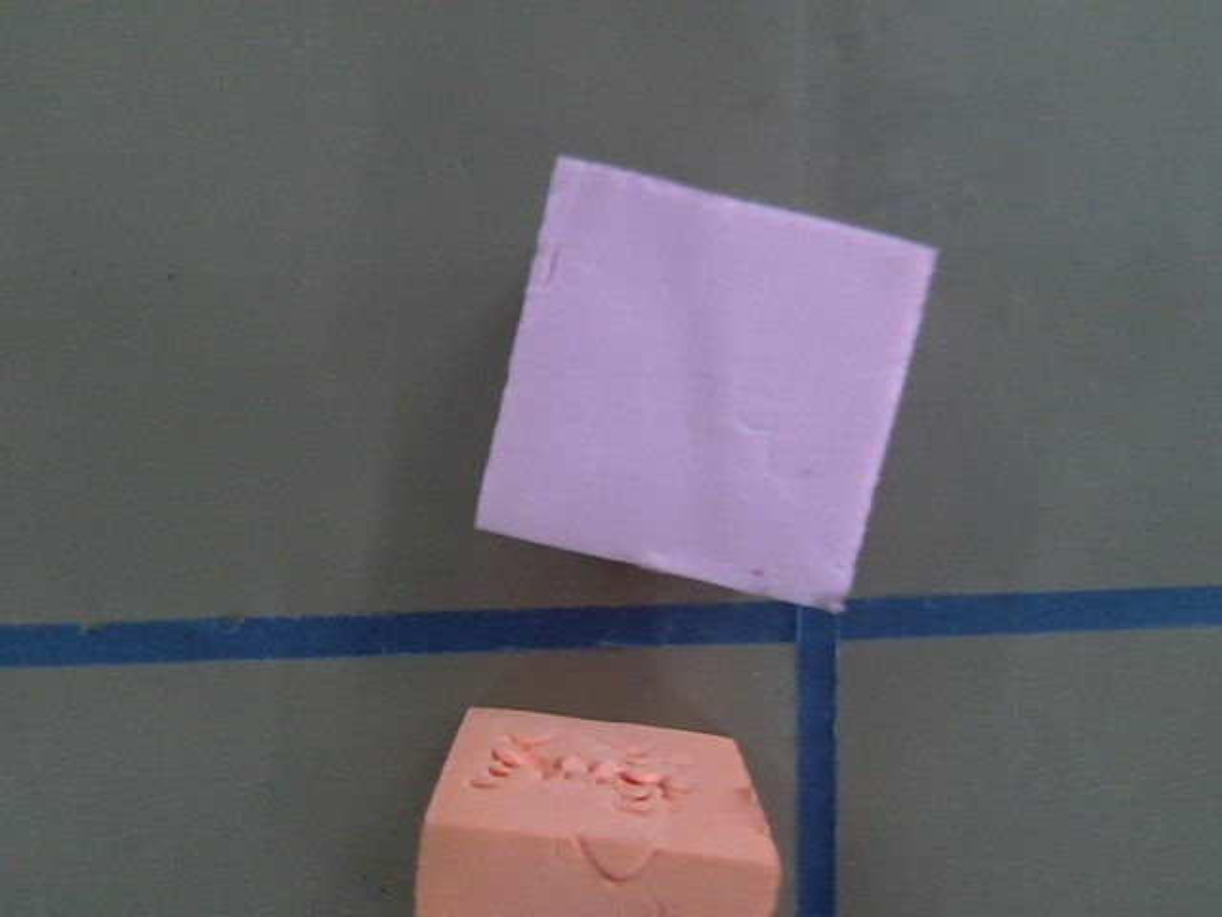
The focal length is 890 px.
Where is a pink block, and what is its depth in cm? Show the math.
Position in the image: (703, 411)
Endpoints: (514, 341), (890, 429)
Size in the image = sqrt((890 - 514)^2 + (429 - 341)^2) = 386 px
True size ≈ 6.2 cm
Depth = focal length * true size / size in the image = 890 * 6.2 / 386 = 14.3 cm
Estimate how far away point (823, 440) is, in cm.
14.3
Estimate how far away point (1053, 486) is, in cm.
20.6
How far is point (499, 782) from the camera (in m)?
0.16
